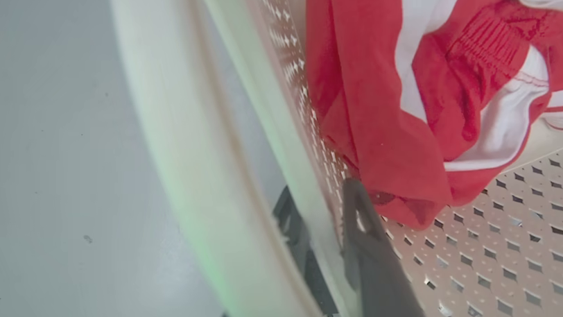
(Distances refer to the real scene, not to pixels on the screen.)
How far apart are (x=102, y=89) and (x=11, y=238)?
268mm

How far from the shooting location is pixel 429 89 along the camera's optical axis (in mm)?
165

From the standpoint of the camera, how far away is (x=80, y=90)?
482 mm

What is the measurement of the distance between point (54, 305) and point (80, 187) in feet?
0.684

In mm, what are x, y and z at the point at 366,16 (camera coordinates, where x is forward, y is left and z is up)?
(145, -37, 62)

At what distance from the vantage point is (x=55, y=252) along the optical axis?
0.544 m

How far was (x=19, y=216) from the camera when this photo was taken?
52.8 cm

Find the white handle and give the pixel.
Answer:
[168, 136]

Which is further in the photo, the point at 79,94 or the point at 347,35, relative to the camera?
the point at 79,94

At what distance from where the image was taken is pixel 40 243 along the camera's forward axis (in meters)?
0.540

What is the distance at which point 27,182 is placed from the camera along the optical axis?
51.6cm

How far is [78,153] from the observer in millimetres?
506

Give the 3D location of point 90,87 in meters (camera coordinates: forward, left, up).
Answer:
(0.481, 0.247, 0.093)

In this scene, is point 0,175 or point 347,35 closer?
point 347,35

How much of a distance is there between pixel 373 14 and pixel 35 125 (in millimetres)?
507

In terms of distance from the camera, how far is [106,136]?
498 mm

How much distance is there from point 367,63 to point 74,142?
0.474 metres
